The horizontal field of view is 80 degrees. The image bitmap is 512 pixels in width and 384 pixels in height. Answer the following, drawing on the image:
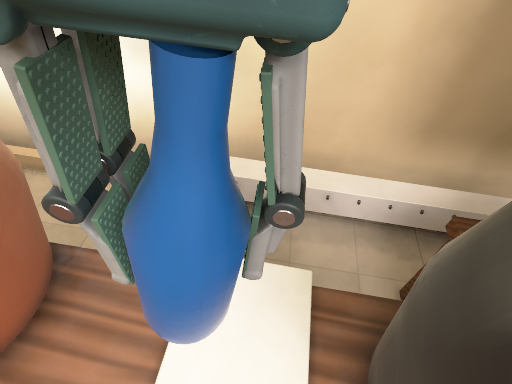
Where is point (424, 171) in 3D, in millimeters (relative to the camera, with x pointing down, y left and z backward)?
(-102, -837, -1523)

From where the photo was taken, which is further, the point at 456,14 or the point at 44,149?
the point at 456,14

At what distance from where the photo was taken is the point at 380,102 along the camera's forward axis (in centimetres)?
129.2

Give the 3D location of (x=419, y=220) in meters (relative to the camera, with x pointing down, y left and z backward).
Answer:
(0.131, -0.754, -1.413)

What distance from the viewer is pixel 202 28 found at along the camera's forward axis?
0.248 feet

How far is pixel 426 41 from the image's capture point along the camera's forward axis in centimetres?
110.0

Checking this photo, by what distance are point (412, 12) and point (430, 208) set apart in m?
0.78

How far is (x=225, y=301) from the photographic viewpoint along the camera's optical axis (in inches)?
7.36

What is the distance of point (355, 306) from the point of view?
1.635 ft

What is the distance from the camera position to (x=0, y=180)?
35.3cm

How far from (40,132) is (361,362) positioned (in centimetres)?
48.5

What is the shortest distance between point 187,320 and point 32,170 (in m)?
1.95

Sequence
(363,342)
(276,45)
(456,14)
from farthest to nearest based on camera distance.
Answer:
(456,14) → (363,342) → (276,45)

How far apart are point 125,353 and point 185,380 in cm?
9.6

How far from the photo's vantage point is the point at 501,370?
17.8 centimetres

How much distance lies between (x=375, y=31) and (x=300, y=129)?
119.7 cm

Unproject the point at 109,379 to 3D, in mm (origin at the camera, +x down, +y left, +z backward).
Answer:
(249, 194, -407)

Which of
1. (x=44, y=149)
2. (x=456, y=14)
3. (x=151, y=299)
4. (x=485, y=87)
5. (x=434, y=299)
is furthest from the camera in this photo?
(x=485, y=87)

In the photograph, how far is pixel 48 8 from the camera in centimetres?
7.7

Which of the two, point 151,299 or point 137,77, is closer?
point 151,299

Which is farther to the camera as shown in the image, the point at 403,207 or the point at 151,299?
the point at 403,207

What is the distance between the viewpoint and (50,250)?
1.674ft

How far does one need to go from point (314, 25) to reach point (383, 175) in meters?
1.64
